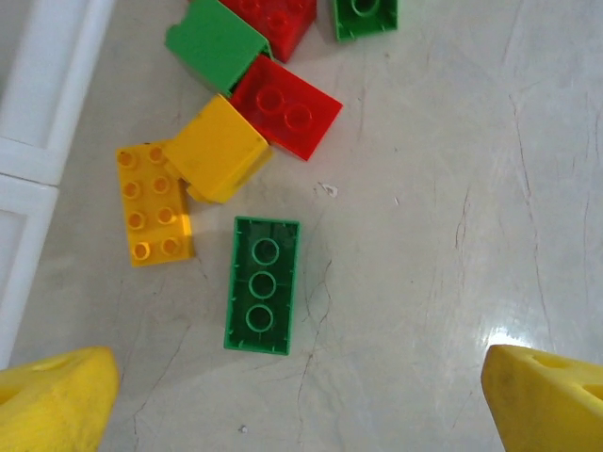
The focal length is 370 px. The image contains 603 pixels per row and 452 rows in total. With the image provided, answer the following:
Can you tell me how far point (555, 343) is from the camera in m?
0.189

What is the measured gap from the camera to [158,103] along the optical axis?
20.3cm

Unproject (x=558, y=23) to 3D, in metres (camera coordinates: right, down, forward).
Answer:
(0.136, -0.106, 0.190)

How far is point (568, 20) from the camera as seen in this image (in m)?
0.190

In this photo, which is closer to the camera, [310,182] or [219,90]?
[219,90]

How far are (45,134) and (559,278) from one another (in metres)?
0.263

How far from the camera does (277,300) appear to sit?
178 millimetres

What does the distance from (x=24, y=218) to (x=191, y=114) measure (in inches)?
3.79

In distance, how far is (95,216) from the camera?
20.5 centimetres

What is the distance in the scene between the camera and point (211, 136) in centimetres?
16.9

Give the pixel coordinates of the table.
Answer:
(452, 188)

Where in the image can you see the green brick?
(262, 285)

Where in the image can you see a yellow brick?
(153,201)

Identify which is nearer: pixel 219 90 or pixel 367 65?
pixel 219 90

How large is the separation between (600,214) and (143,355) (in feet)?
0.830

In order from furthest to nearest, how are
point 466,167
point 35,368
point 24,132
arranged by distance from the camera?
point 466,167 > point 24,132 > point 35,368

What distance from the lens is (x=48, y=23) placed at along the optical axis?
165 mm

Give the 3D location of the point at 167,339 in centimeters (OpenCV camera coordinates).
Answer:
(-7.1, 6.1, 20.2)

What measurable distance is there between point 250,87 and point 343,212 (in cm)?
7.8

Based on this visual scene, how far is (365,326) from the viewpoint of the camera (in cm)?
19.5
